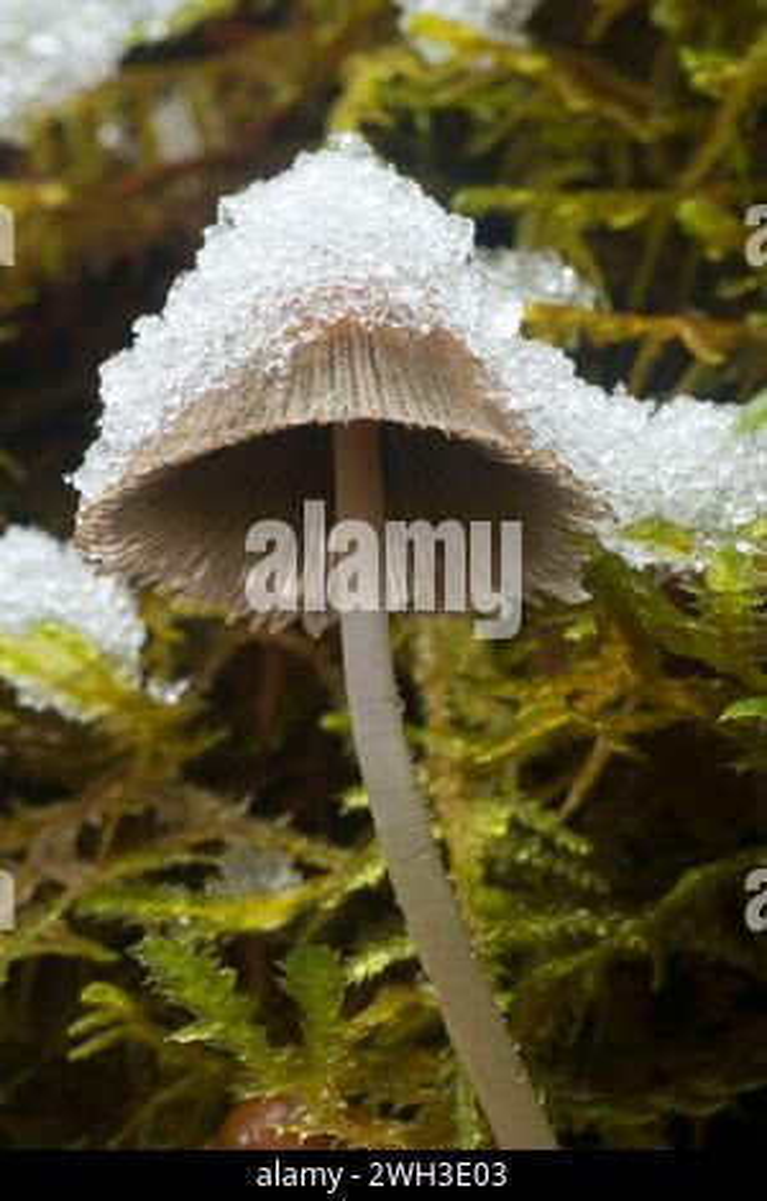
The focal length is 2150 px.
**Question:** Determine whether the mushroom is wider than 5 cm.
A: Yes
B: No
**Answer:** B: No

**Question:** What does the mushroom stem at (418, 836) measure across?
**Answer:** 0.2 cm.

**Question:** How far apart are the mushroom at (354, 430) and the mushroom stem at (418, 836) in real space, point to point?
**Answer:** 2.0 cm.

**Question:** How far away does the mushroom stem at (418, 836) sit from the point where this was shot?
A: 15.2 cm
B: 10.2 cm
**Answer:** B: 10.2 cm

